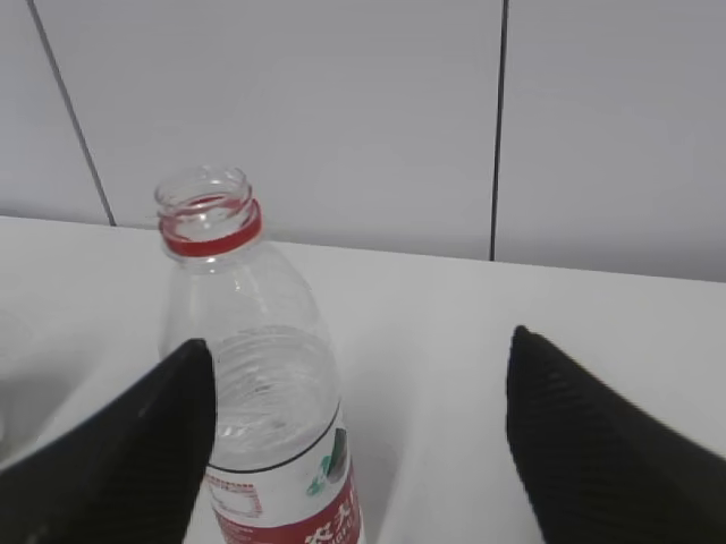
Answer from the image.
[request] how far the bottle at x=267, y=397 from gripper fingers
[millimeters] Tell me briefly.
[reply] approx 81 mm
